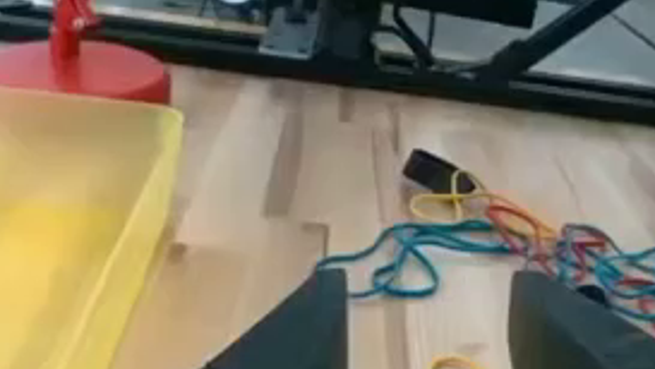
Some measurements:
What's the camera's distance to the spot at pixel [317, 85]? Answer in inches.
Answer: 20.6
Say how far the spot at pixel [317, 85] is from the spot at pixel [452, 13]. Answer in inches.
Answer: 8.9
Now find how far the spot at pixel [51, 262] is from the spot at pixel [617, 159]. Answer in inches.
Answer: 13.1
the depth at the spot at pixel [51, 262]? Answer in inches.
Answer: 13.0
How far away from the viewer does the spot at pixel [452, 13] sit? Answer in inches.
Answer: 27.3
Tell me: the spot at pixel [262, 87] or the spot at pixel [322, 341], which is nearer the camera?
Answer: spot at pixel [322, 341]
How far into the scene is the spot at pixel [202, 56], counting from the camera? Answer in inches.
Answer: 21.6
